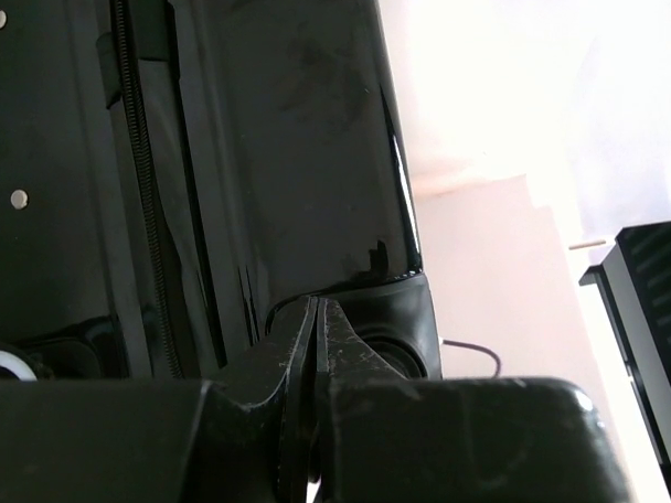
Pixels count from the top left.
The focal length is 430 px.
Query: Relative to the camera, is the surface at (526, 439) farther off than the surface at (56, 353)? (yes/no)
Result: no
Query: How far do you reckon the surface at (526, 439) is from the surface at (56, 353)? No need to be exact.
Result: 0.25 meters
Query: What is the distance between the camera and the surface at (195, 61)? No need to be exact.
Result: 0.20 meters
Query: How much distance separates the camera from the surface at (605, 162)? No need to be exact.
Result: 1.00 meters
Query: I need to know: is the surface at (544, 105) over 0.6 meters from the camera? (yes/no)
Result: yes
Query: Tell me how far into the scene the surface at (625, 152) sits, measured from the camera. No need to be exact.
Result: 0.97 meters
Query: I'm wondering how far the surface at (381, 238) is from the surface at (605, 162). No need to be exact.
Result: 1.03 meters
